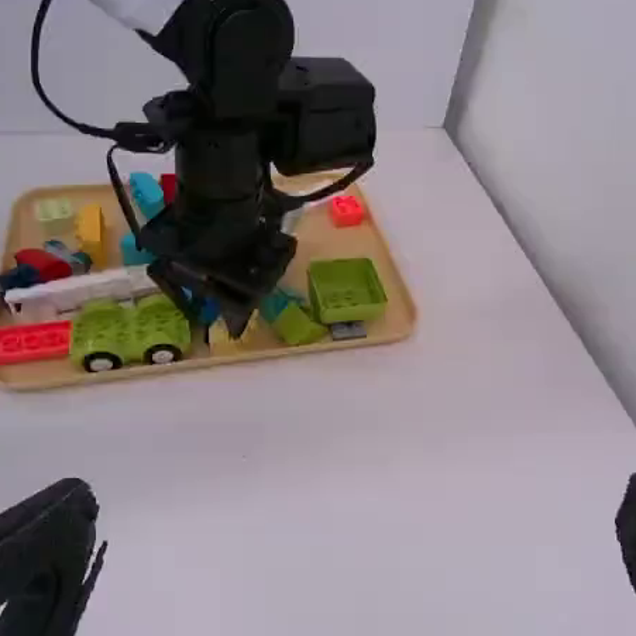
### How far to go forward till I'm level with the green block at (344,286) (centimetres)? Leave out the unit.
40.5

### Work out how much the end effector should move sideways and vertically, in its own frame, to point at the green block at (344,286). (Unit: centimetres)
1.4 left; 14.0 down

